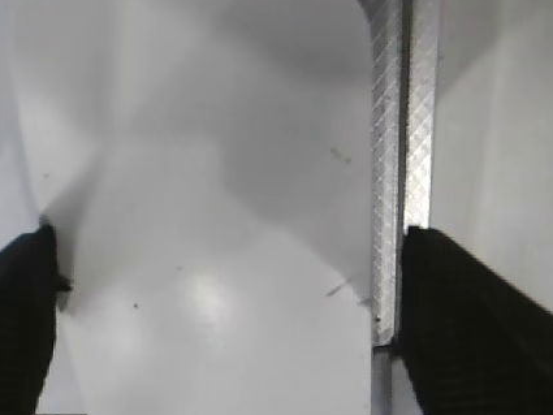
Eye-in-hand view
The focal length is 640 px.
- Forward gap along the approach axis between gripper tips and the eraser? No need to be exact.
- 8 mm
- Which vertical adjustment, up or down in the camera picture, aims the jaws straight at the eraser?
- up
